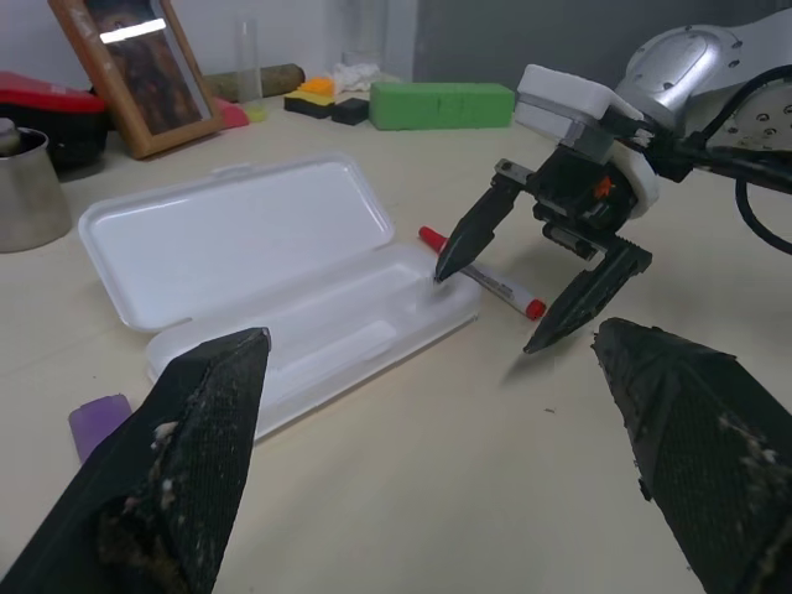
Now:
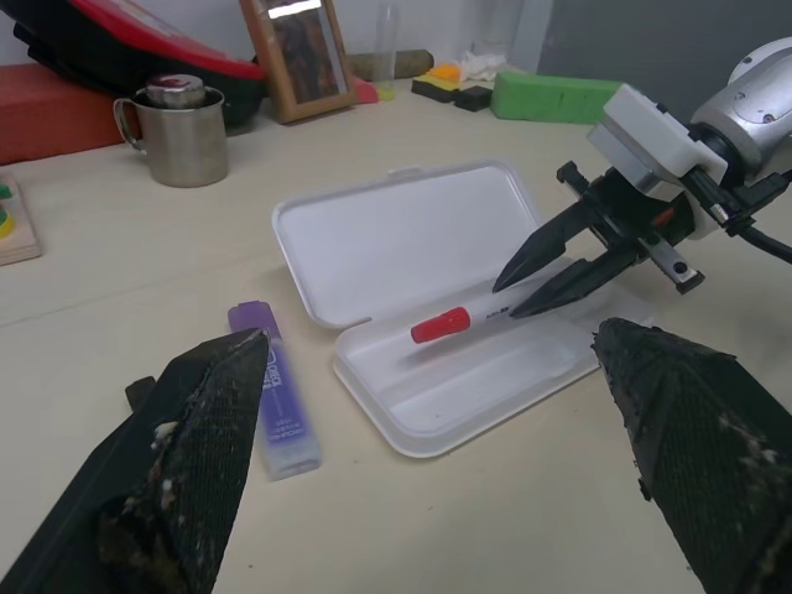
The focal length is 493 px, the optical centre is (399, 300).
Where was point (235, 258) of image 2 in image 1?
[81, 336]
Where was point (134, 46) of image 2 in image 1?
out of view
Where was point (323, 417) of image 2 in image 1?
hidden
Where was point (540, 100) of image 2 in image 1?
[418, 108]
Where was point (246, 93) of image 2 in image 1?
[84, 129]
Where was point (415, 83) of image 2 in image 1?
[287, 100]
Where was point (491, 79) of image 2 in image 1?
[367, 90]
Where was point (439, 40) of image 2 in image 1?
[309, 52]
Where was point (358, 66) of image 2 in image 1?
[222, 87]
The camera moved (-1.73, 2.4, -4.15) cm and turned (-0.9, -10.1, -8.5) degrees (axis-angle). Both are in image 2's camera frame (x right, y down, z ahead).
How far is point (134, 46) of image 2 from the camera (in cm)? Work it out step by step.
Same point in image 1: out of view, so can't triangulate
Depth ≈ 43.2 cm
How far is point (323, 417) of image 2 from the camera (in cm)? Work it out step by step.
Same point in image 1: hidden, so can't triangulate
Depth ≈ 25.4 cm
